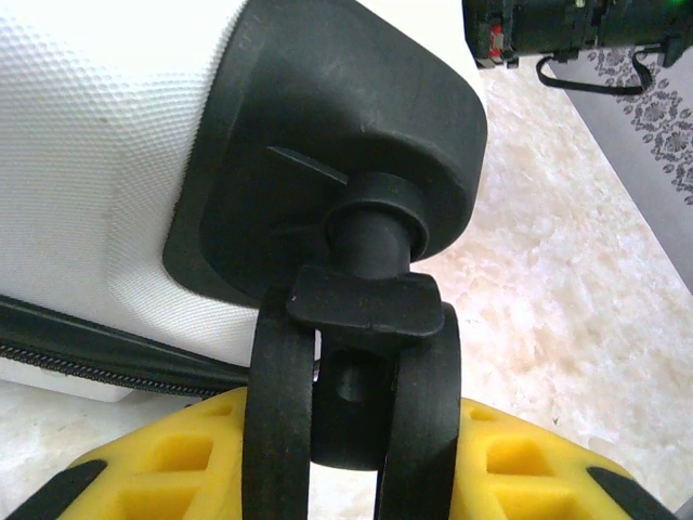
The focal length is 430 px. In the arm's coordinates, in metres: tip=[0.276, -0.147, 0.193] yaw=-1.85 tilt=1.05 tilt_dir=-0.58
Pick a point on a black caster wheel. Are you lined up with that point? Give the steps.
Black caster wheel: at (351, 390)
Going straight down, the gripper lands at: (343, 419)
Gap right in the picture ≈ -0.006 m
Gap up in the picture ≈ 0.002 m
Picture right, in the arm's axes = (cos(yaw), sin(yaw)) = (cos(-1.85), sin(-1.85)) = (-0.276, -0.961)
Picture up, in the arm's axes = (-sin(yaw), cos(yaw)) = (0.961, -0.276)
Move = gap right * picture right + gap up * picture up = -0.006 * (-0.276, -0.961) + 0.002 * (0.961, -0.276) = (0.004, 0.005) m
Target = tip + move = (0.276, -0.147) + (0.004, 0.005) = (0.280, -0.142) m
Length of the move = sqrt(0.004^2 + 0.005^2) = 0.006 m
Lined up (within 0.02 m)? 0.006 < 0.02, so yes
